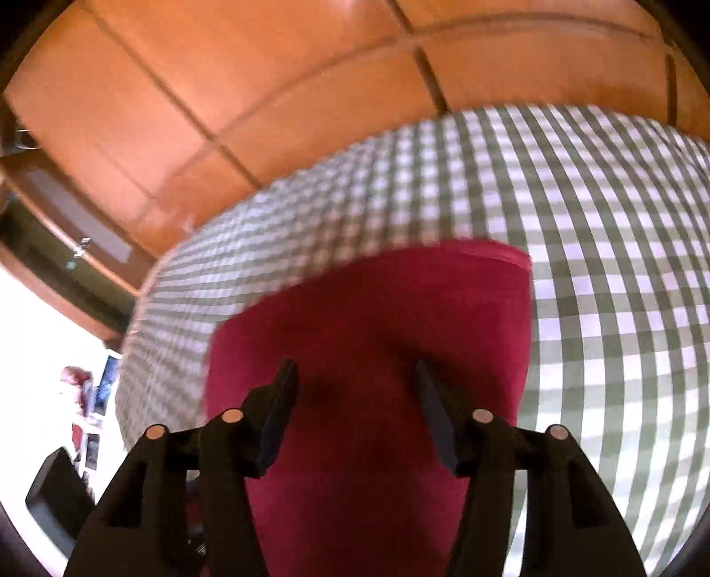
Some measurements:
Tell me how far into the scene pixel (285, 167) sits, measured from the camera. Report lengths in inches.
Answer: About 17.5 in.
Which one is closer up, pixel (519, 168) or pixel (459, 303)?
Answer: Pixel (459, 303).
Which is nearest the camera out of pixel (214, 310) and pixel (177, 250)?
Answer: Pixel (214, 310).
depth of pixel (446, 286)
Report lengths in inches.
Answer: About 5.7 in.
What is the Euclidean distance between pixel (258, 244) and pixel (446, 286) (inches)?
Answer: About 9.8 in.
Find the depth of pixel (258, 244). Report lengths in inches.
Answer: About 12.6 in.
